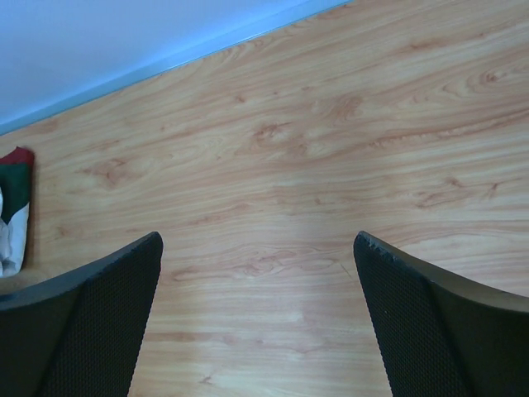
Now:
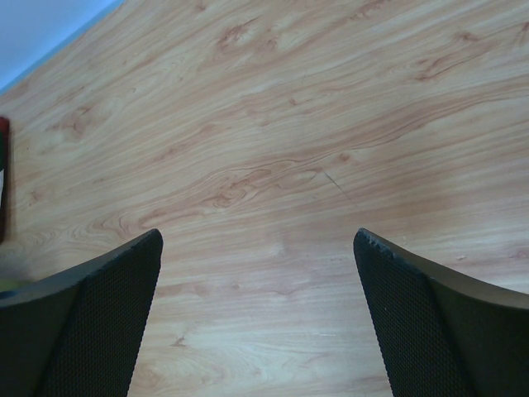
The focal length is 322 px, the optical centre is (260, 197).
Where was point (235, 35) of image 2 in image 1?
[270, 132]
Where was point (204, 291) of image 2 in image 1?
[231, 341]
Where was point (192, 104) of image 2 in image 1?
[227, 182]
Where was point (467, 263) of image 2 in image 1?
hidden
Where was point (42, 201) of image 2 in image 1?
[70, 238]
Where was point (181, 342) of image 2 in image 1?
[208, 380]
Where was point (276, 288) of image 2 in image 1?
[294, 347]
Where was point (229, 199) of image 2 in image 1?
[258, 270]
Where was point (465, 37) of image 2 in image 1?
[453, 183]
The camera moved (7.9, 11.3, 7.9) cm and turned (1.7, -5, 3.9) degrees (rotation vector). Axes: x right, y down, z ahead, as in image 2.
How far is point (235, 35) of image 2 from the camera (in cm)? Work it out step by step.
In image 1: (270, 132)
Lens distortion: small
Corrected for the turn = (270, 132) rotated by (-1.7, 5, -3.9) degrees = (294, 140)
Disparity in y = 140 - 35 = 105 px
Pixels from centre = 140 - 197 = -57 px
Depth = (focal length * move down - pixels from centre * move ahead) / disparity = (322 * 11.3 - (-57) * 7.9) / 105 = (3638.6 - (-450.3)) / 105 = 4088.9 / 105 = 38.9 cm
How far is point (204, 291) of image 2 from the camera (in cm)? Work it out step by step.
In image 1: (231, 341)
Lens distortion: small
Corrected for the turn = (231, 341) rotated by (-1.7, 5, -3.9) degrees = (269, 353)
Disparity in x = 269 - 204 = 65 px
Pixels from centre = 269 - 260 = 9 px
Depth = (focal length * move right - pixels from centre * move ahead) / disparity = (322 * 7.9 - 9 * 7.9) / 65 = (2543.8 - 71.1) / 65 = 2472.7 / 65 = 38.0 cm
